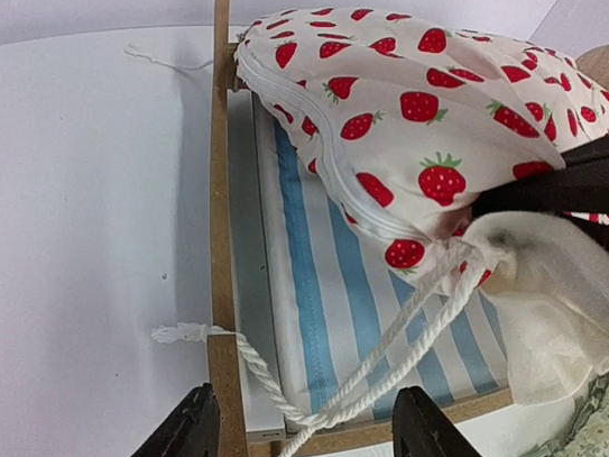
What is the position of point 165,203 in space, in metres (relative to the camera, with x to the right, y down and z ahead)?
(-0.127, -0.022, 0.333)

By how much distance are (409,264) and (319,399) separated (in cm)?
12.8

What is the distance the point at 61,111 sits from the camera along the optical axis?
353mm

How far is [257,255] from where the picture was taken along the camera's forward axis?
1.075 feet

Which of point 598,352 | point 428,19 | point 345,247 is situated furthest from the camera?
point 428,19

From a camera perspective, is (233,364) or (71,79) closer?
(233,364)

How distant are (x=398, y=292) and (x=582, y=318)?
176mm

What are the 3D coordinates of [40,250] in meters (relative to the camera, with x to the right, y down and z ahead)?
(-0.230, 0.022, 0.279)

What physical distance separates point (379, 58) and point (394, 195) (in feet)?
0.220

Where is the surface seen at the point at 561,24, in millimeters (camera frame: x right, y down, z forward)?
(563, -440, 619)

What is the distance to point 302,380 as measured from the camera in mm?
227

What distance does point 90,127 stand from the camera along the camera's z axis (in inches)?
13.92

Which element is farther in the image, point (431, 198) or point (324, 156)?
point (324, 156)

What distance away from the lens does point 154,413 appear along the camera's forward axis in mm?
246

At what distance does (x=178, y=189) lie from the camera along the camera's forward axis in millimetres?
345

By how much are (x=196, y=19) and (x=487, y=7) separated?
0.542m

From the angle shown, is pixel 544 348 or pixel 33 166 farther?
pixel 33 166

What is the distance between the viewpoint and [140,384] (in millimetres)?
254

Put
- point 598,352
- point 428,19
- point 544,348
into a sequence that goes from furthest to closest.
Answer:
point 428,19 > point 544,348 > point 598,352

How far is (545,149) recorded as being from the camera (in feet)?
0.377

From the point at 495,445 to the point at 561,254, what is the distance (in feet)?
0.917

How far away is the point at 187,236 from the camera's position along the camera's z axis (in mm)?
324
